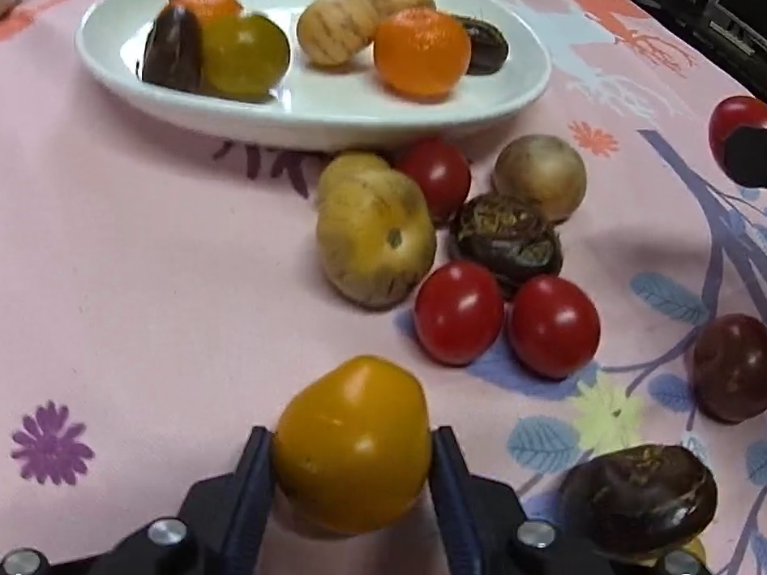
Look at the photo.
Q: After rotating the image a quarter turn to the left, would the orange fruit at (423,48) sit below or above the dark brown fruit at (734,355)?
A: below
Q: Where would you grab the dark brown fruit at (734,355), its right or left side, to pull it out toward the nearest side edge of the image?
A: right
